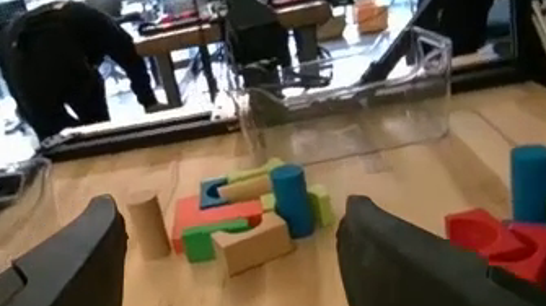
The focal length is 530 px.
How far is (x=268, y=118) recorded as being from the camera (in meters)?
0.617

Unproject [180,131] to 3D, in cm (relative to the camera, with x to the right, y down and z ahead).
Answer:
(-14.4, -3.4, 79.8)

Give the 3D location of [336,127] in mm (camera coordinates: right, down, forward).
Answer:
(69, -29, 621)

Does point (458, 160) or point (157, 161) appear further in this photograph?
point (157, 161)

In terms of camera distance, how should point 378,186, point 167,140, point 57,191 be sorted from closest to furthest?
point 378,186
point 57,191
point 167,140

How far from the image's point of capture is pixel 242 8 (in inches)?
28.16

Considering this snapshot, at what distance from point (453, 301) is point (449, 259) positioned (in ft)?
0.036

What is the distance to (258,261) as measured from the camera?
0.458 m

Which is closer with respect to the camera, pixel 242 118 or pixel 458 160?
pixel 458 160

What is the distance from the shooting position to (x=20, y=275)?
0.217ft

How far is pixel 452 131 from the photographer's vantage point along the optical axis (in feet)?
2.158

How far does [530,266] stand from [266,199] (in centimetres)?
22.0

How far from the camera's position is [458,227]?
0.428 m

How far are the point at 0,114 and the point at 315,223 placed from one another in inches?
157.58

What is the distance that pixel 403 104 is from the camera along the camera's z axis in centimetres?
61.3

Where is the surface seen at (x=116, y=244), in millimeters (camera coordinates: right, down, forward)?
(-27, 16, 87)

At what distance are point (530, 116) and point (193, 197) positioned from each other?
39.7 cm

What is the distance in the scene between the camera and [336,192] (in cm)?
56.0

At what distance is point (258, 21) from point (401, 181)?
0.302 metres

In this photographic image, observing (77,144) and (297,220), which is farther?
(77,144)

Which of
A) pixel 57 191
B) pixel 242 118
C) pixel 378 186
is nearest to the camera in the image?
pixel 378 186

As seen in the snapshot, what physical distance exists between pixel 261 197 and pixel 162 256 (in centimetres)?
11.0

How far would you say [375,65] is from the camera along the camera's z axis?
0.759 m
